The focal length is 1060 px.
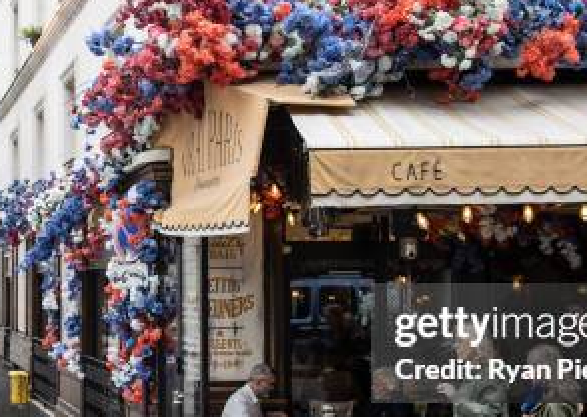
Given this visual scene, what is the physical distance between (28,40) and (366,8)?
12190 millimetres

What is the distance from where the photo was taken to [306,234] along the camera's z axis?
10.5m

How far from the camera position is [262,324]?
9.83 metres

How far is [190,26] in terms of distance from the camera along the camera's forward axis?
8683mm

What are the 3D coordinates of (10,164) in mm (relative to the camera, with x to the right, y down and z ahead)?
(-6119, -952, 22833)

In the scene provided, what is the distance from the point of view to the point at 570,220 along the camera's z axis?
36.8ft

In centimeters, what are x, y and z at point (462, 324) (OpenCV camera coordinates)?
(132, 91, 837)

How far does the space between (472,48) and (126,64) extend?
2.94 meters

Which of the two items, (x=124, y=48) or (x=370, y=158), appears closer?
(x=370, y=158)

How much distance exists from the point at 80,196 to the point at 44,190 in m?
2.33

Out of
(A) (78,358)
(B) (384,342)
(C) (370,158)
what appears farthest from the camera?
(A) (78,358)

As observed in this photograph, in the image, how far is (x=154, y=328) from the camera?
990 cm

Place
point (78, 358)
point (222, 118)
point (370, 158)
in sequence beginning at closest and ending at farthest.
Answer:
1. point (370, 158)
2. point (222, 118)
3. point (78, 358)

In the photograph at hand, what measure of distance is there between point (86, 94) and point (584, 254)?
18.1 feet

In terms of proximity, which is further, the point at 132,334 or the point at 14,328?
the point at 14,328

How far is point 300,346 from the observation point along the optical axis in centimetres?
1039

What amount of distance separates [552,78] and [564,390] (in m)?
3.07

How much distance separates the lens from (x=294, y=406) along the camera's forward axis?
10273 mm

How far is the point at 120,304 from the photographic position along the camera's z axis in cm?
1012

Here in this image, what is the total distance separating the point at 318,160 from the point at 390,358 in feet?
13.2

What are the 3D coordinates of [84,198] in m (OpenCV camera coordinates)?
(-2.33, -0.11, 11.79)

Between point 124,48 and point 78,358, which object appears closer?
point 124,48

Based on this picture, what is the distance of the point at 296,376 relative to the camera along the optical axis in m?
10.4
